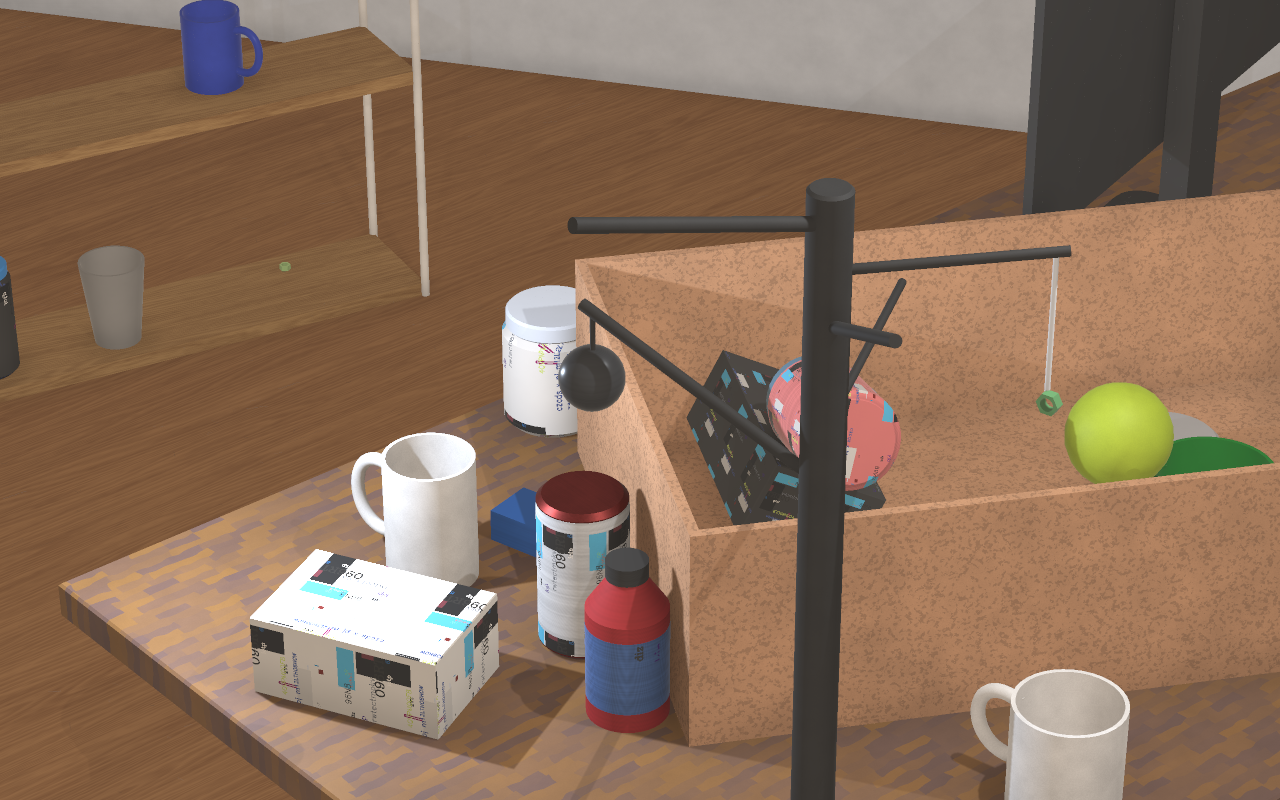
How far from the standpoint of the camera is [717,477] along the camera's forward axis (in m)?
2.478

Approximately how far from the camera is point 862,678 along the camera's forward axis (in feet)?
7.445

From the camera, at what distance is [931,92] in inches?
186.57

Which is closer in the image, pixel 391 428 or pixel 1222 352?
pixel 1222 352

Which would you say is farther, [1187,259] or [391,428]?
[391,428]

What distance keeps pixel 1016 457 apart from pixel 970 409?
0.260 ft

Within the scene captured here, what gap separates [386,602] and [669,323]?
0.376m

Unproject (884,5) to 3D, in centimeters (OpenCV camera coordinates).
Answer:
(34.6, -55.8, 469.3)

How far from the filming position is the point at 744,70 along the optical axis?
4806mm

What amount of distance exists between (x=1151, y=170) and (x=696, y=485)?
69.6 centimetres

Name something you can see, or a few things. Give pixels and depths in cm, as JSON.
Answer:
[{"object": "bottle", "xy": [627, 646], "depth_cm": 224.5}, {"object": "can", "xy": [575, 551], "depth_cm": 230.8}]

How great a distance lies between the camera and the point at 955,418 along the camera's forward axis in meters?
2.642

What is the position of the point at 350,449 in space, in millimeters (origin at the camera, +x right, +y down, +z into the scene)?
(-347, 59, 3974)

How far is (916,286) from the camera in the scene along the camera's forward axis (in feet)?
8.485

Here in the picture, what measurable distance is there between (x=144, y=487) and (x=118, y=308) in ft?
1.024

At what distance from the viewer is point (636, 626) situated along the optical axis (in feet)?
7.346

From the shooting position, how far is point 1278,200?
103.00 inches

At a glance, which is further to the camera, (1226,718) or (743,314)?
(743,314)
